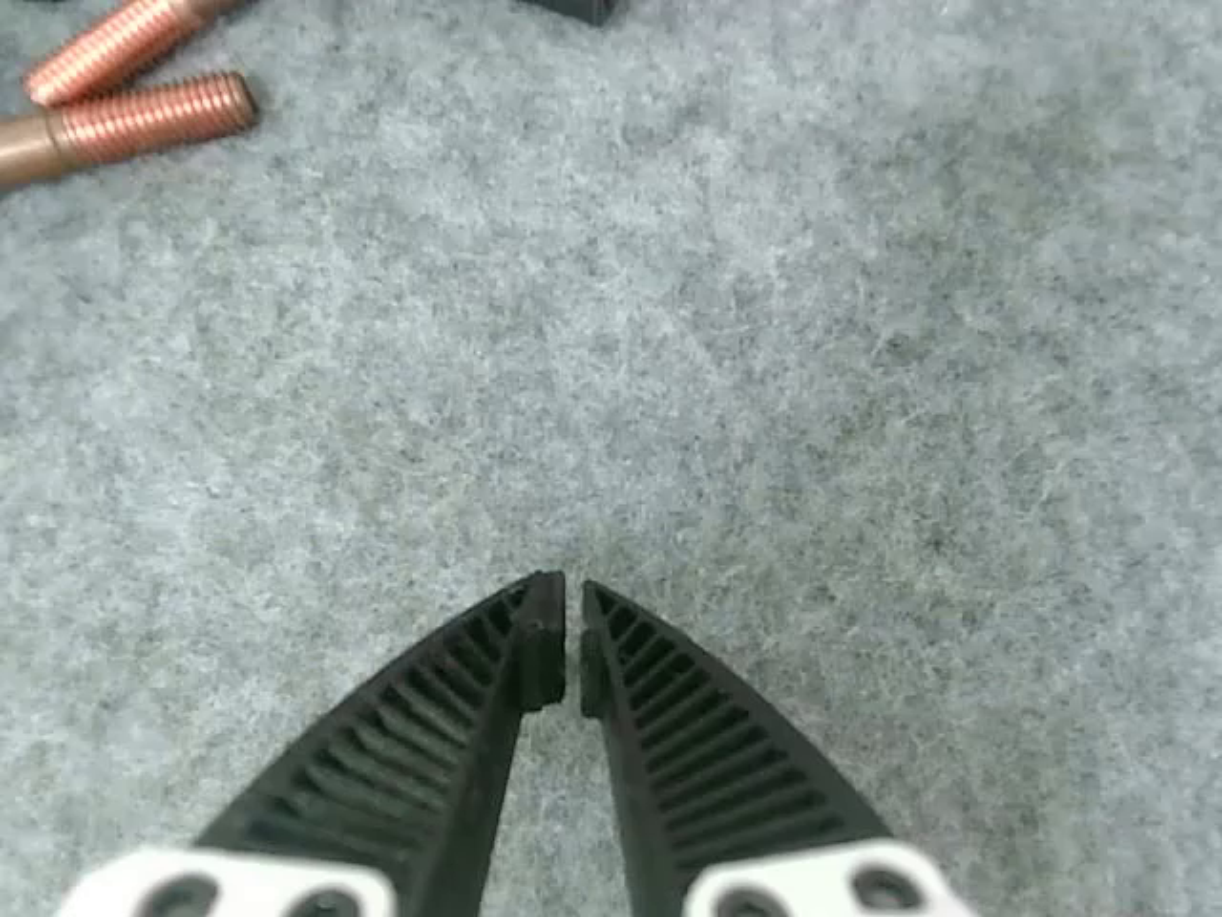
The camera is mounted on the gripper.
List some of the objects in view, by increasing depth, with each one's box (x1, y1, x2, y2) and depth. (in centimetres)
black plastic part: [197, 573, 565, 917]; 9.0 cm
black plastic part: [580, 583, 890, 917]; 9.1 cm
copper threaded bolt: [0, 73, 258, 187]; 13.6 cm
copper threaded bolt: [25, 0, 242, 107]; 13.9 cm

